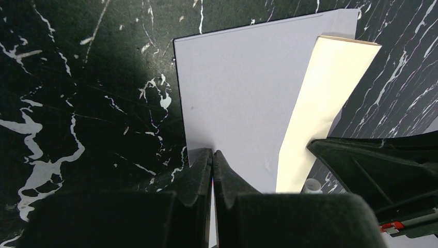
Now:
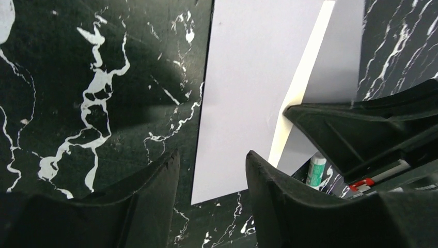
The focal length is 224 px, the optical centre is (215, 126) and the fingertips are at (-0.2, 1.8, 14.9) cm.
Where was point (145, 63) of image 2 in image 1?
[106, 141]
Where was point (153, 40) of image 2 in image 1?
[115, 114]
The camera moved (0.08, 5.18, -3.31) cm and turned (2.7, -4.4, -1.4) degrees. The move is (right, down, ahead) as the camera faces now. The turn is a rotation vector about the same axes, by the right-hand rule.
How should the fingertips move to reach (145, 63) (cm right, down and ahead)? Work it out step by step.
In image 1: (106, 141)
Lens distortion: small
Without the rotation = (106, 141) rotated by (-2.7, 4.4, 1.4) degrees = (126, 149)
Disparity in y = 149 − 63 = 86 px
Pixels from centre = 149 − 126 = 23 px
Depth = (focal length × move down − pixels from centre × move ahead) ÷ disparity = (224 × 5.18 − 23 × (-3.31)) ÷ 86 = (1160.32 − (-76.13)) ÷ 86 = 1236.45 ÷ 86 = 14.4 cm
Right of the camera = (x − centre x) × depth ÷ focal length = (145 − 215) × 14.4 ÷ 224 = -4.5 cm
Down from the camera = (y − centre y) × depth ÷ focal length = (63 − 126) × 14.4 ÷ 224 = -4.0 cm
From the fingertips = (right, down, depth) − fingertips = (-4.5, -4.0, 14.4) − (-0.2, 1.8, 14.9) = (-4.3, -5.8, -0.5) cm
Between the fingers? no
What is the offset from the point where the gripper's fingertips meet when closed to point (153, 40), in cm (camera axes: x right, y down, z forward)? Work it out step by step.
In image 1: (115, 114)
Lens distortion: small
Without the rotation = (115, 114) rotated by (-2.7, 4.4, 1.4) degrees = (135, 123)
Disparity in y = 123 − 40 = 83 px
Pixels from centre = 123 − 126 = -3 px
Depth = (focal length × move down − pixels from centre × move ahead) ÷ disparity = (224 × 5.18 − (-3) × (-3.31)) ÷ 83 = (1160.32 − 9.93) ÷ 83 = 1150.39 ÷ 83 = 13.9 cm
Right of the camera = (x − centre x) × depth ÷ focal length = (153 − 215) × 13.9 ÷ 224 = -3.8 cm
Down from the camera = (y − centre y) × depth ÷ focal length = (40 − 126) × 13.9 ÷ 224 = -5.3 cm
From the fingertips = (right, down, depth) − fingertips = (-3.8, -5.3, 13.9) − (-0.2, 1.8, 14.9) = (-3.6, -7.1, -1.0) cm
Between the fingers? no
